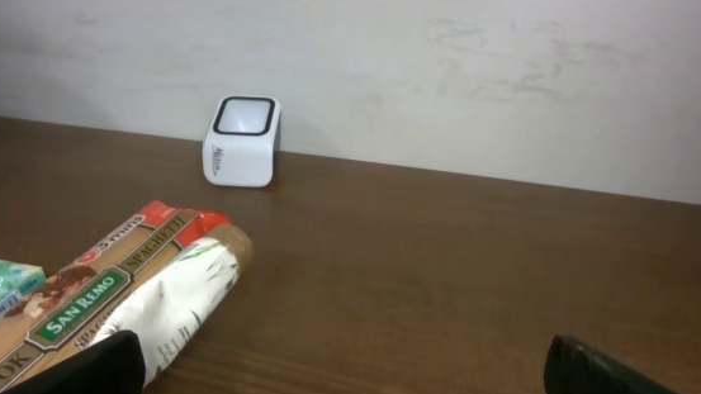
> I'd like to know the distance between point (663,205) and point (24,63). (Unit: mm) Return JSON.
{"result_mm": 1011}
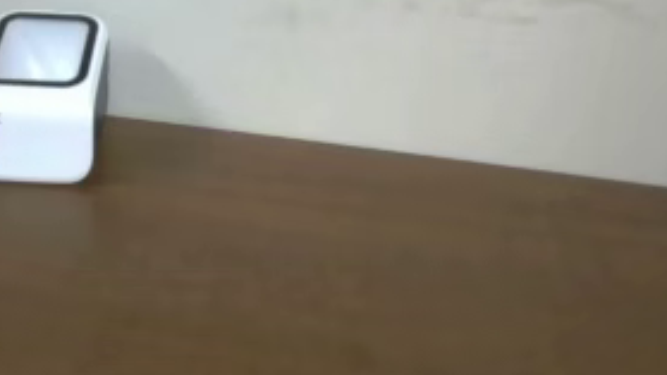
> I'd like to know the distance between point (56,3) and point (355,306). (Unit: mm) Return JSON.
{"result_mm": 359}
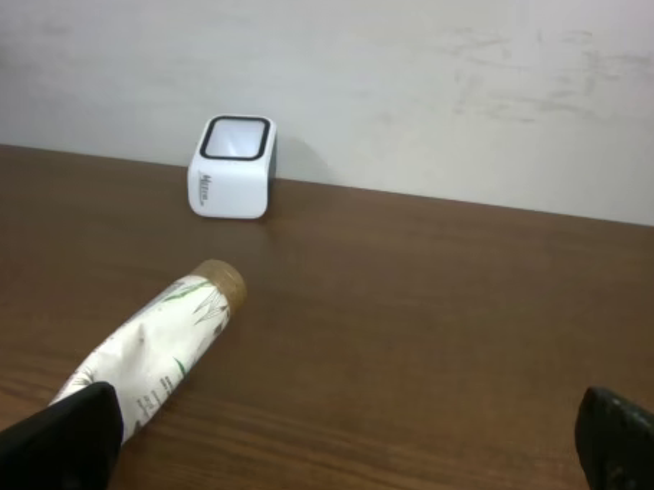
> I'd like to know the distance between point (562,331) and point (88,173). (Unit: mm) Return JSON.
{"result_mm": 620}
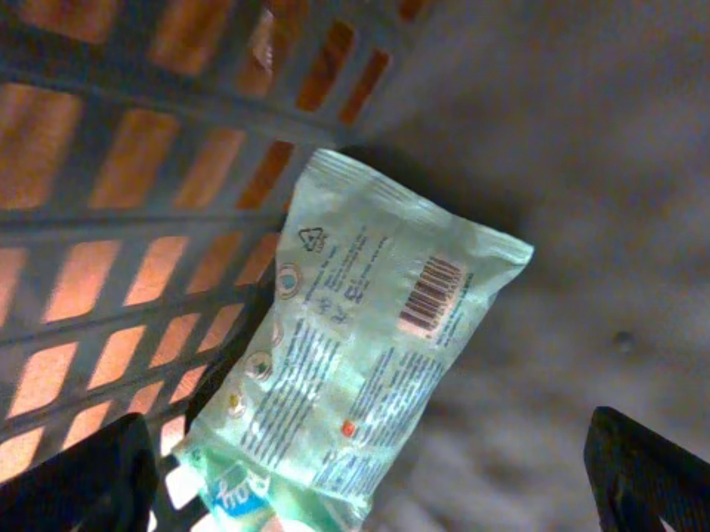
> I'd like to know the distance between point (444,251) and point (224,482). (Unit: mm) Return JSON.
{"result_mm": 136}
